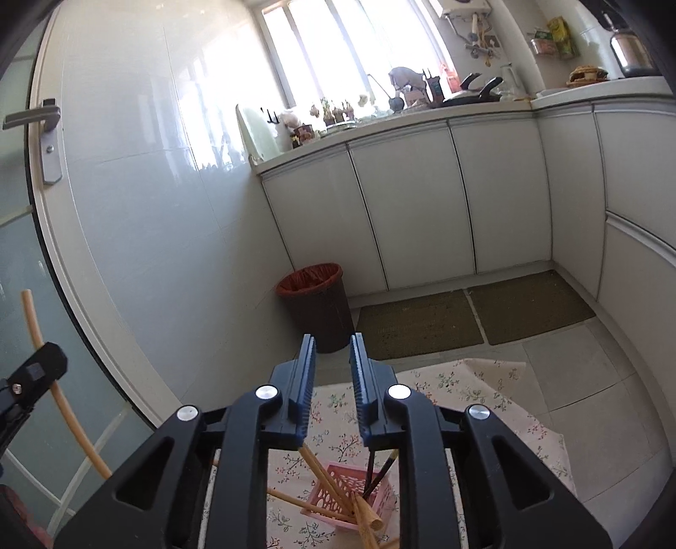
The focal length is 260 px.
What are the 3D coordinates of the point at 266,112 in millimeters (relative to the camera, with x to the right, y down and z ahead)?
(-358, -892, 1158)

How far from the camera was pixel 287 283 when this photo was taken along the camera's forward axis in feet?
3.433

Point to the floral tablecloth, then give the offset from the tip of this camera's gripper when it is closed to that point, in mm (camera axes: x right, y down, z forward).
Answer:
(465, 393), offset (216, 152, 230)

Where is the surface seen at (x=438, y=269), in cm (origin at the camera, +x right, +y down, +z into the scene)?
(44.6, -4.0, 104.3)

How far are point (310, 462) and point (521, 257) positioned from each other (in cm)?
112.6

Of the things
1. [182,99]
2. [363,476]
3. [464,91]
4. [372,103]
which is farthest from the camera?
[372,103]

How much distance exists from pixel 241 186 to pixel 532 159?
3.783ft

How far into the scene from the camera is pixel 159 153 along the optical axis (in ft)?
1.781

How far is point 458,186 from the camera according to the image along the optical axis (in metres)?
0.863

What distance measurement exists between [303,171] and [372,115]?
0.730m

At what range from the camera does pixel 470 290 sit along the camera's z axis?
1.047 metres

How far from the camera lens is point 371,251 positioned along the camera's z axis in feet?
3.514

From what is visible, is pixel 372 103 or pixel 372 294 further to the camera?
pixel 372 103

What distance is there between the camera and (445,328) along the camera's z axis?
2.963 feet

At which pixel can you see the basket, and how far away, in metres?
[344,494], 0.217 metres

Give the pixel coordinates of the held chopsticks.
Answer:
(64,401)

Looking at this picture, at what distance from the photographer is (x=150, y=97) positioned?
0.481 m

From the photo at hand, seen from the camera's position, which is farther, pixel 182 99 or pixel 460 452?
pixel 182 99

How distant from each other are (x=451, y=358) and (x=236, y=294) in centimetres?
73.0

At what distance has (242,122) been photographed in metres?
0.926
